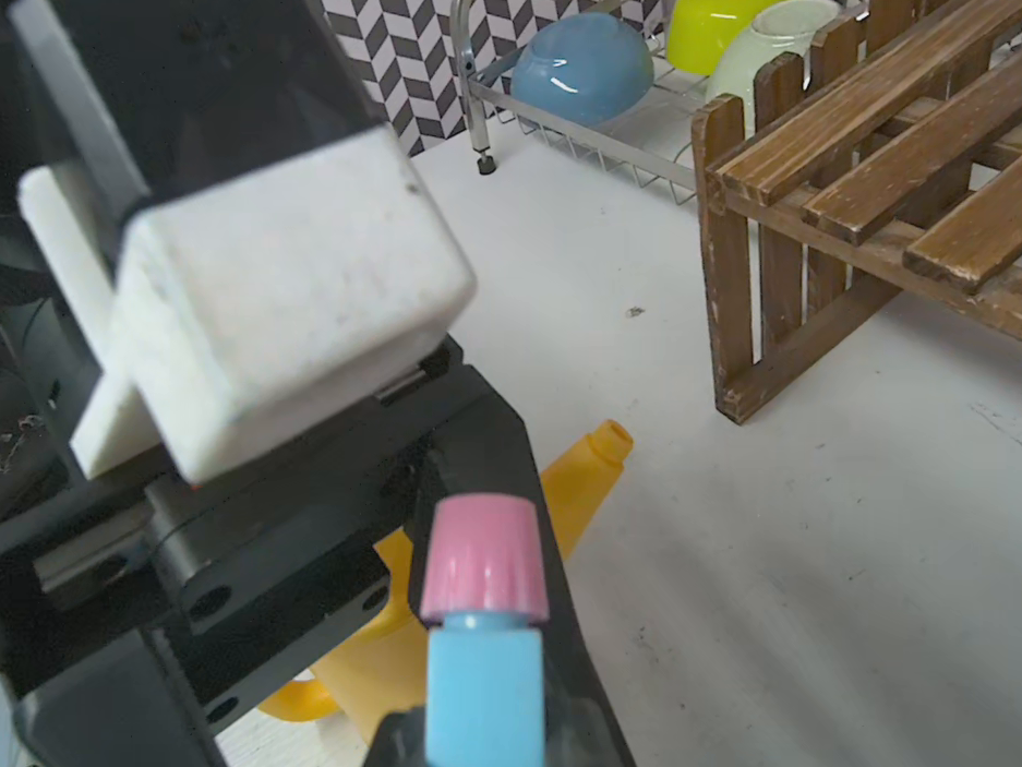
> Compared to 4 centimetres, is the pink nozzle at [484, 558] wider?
No
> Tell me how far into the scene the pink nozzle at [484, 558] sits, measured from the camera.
~0.09 metres
